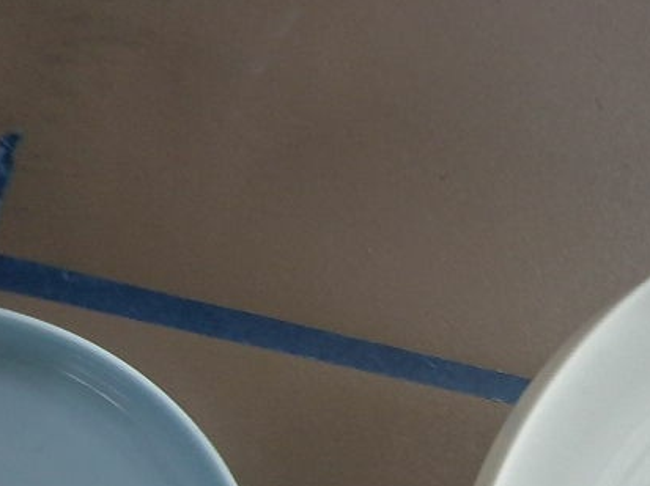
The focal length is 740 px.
3D distance between the surface at (136, 220) and the surface at (334, 194): 0.06m
sensor-to-surface at (247, 129) distance: 0.24m
shallower of the surface at (334, 194) and the surface at (55, 384): the surface at (55, 384)
real distance the surface at (247, 129) to the surface at (55, 384): 0.09m
est. distance the surface at (509, 222) to the surface at (290, 25): 0.10m
camera depth of the surface at (509, 222): 0.25m
